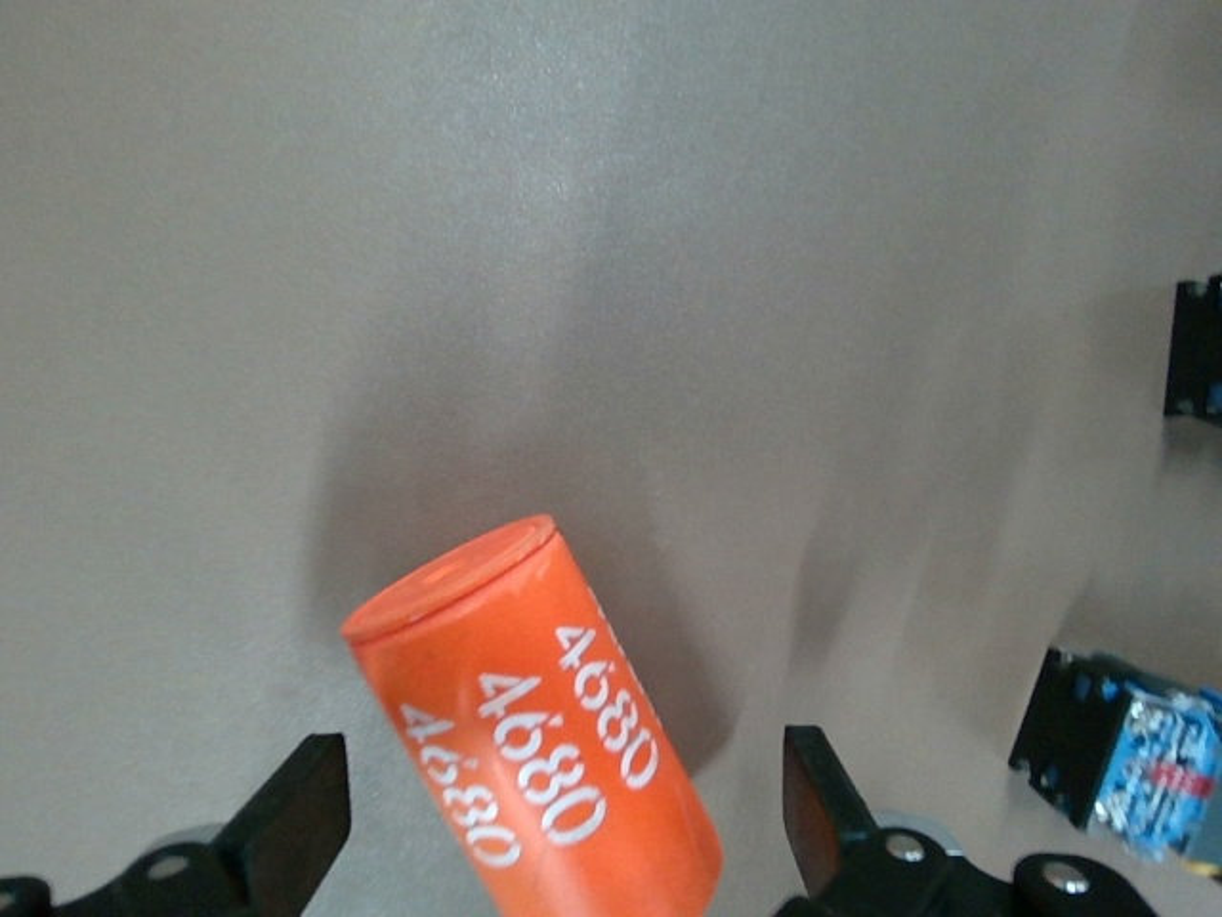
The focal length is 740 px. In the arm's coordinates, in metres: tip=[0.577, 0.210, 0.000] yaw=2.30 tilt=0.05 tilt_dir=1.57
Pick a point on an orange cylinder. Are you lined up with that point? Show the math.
Orange cylinder: at (499, 673)
Going straight down, the gripper lands at: (570, 746)
Error right in the picture ~ -0.010 m
Error up in the picture ~ 0.032 m
Picture right, in the arm's axes = (cos(yaw), sin(yaw)) = (cos(2.30), sin(2.30)) = (-0.666, 0.746)
Picture up, in the arm's axes = (-sin(yaw), cos(yaw)) = (-0.746, -0.666)
Move = error right * picture right + error up * picture up = -0.010 * (-0.666, 0.746) + 0.032 * (-0.746, -0.666) = (-0.017, -0.029) m
Goal = tip + move = (0.577, 0.210) + (-0.017, -0.029) = (0.560, 0.181) m
Distance to move = sqrt((-0.017)**2 + (-0.029)**2) = 0.034 m
Lined up (within 0.02 m)? 0.034 >= 0.02, so no
